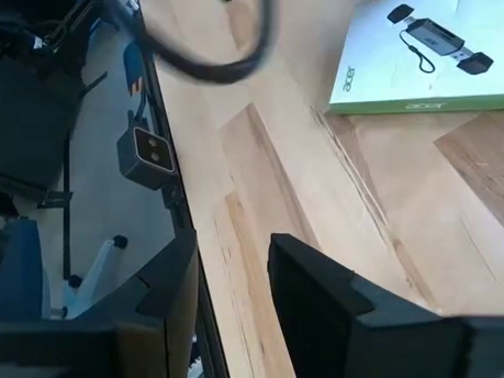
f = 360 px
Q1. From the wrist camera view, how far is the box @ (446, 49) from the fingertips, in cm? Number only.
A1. 19.0

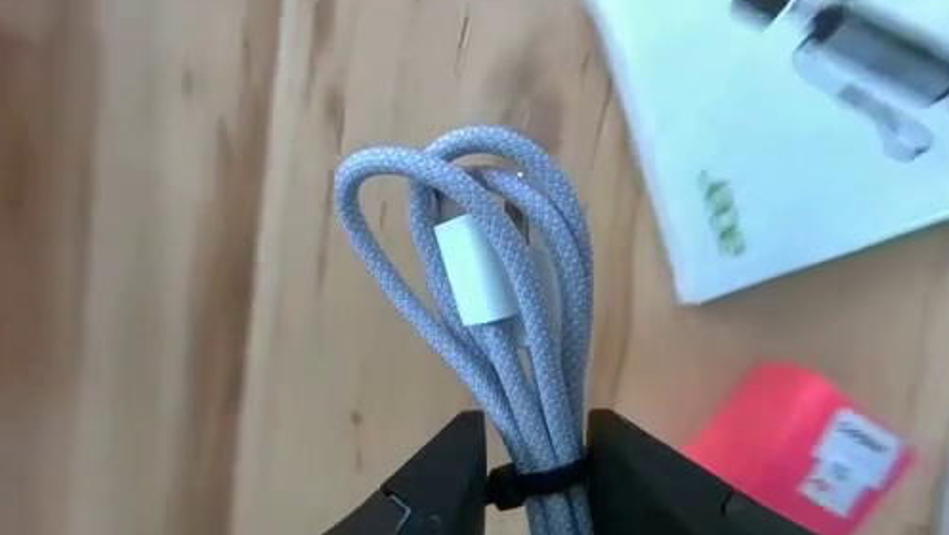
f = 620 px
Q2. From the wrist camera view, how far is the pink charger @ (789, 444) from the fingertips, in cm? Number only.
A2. 5.9

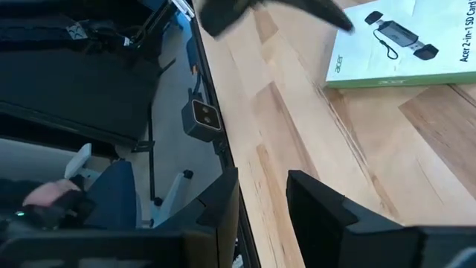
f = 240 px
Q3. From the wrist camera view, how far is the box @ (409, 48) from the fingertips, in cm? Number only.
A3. 18.1

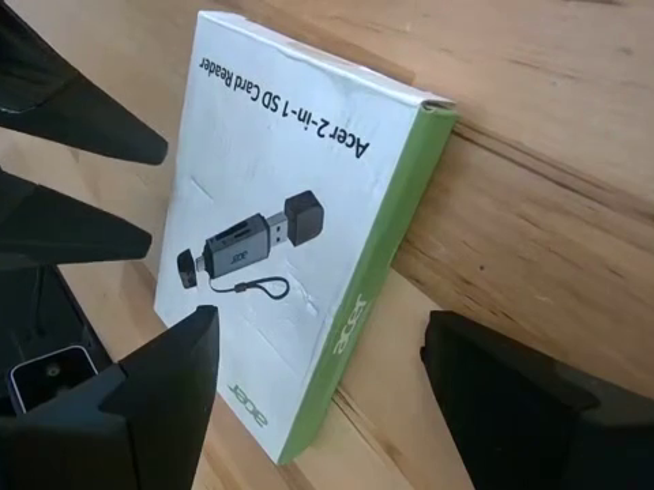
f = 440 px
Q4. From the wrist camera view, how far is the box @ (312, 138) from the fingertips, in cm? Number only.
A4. 4.5

